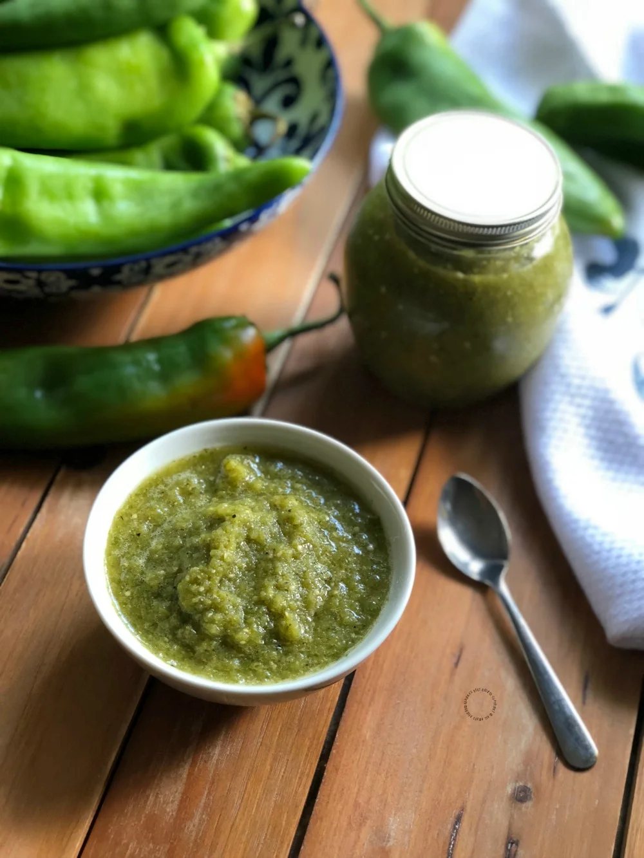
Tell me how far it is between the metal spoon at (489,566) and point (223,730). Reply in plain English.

Measured point to point, the metal spoon at (489,566) and point (223,730) are 0.129 m apart.

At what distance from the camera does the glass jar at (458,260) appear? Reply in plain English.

The picture puts the glass jar at (458,260) at a depth of 0.512 m.

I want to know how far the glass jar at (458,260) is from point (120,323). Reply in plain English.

The distance of the glass jar at (458,260) from point (120,323) is about 0.169 m.

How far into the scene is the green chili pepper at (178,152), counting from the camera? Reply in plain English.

Relative to the camera, the green chili pepper at (178,152) sits at a depth of 0.608 m.

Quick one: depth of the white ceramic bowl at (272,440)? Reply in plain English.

The picture puts the white ceramic bowl at (272,440) at a depth of 0.505 m.

